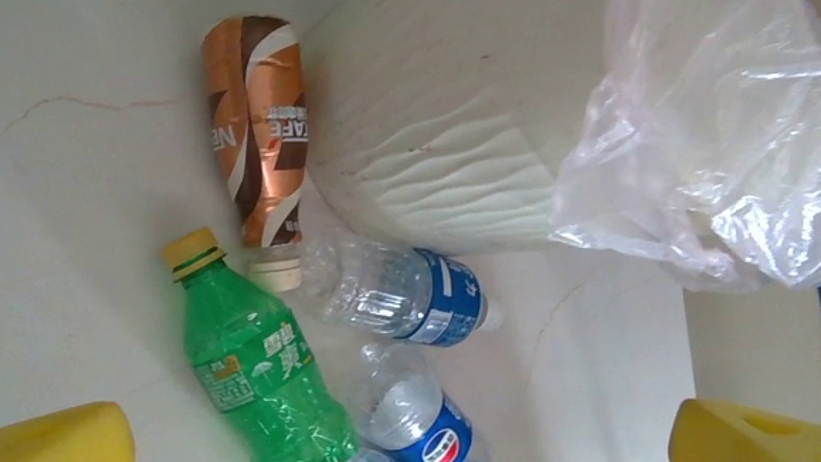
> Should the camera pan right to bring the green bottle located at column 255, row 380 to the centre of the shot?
No.
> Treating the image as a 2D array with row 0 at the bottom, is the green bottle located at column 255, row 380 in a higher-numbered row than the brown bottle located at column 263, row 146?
No.
